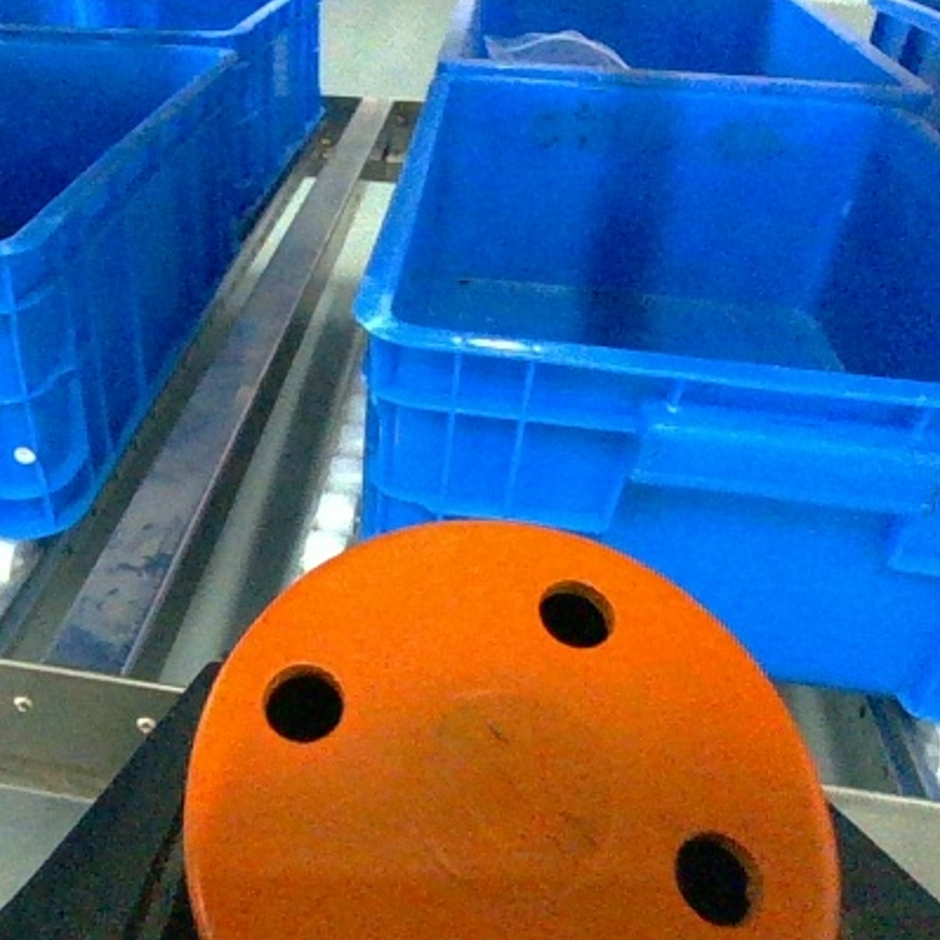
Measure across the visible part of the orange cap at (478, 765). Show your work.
Actual size ~ 4.4 cm
Opposite edges: (189, 765), (813, 765)
Apparent size = 813 - 189 = 624 px
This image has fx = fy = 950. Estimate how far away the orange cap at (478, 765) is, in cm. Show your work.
Depth = focal length * actual size / apparent size = 950 * 4.4 / 624 = 6.7 cm
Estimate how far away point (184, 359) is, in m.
0.682
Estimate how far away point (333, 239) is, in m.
0.809
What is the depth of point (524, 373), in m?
0.336
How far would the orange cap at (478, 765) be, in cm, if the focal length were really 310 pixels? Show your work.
Depth = focal length * actual size / apparent size = 310 * 4.4 / 624 = 2.2 cm
